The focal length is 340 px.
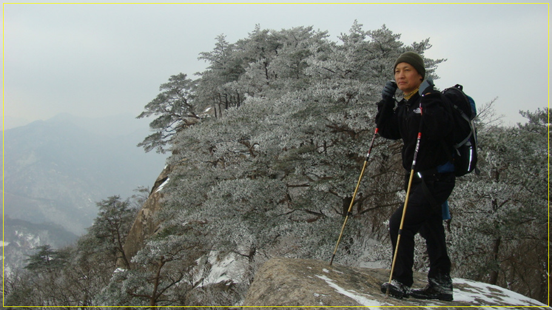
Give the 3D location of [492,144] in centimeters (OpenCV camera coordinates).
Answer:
(525, -26, 817)

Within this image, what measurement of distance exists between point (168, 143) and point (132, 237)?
8040 millimetres

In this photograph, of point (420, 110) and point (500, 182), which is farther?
point (500, 182)

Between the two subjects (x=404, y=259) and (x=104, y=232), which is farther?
(x=104, y=232)

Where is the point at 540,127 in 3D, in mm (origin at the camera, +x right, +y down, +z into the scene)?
(8118, -857, 10352)

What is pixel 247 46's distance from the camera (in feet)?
77.2

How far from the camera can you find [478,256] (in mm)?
8273

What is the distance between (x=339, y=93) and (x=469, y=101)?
656 centimetres

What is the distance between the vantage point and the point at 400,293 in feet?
10.2

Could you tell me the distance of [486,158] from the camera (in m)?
8.24

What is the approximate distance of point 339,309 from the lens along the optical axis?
259 cm

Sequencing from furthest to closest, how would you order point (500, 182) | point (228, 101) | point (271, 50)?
point (228, 101), point (271, 50), point (500, 182)

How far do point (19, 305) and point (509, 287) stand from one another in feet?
96.3

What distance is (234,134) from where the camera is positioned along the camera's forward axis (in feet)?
40.8

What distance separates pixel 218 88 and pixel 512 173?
20811 millimetres

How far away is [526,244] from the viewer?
40.3ft

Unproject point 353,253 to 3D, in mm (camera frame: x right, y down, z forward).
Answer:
(2190, 2800, 9539)

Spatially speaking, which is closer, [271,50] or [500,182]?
[500,182]

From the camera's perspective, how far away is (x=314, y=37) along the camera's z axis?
2120 cm

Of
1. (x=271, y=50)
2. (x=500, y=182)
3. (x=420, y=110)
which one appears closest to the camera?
(x=420, y=110)

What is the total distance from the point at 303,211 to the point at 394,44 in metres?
6.59

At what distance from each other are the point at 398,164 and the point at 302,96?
6273 mm

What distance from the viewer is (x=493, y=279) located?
31.3ft
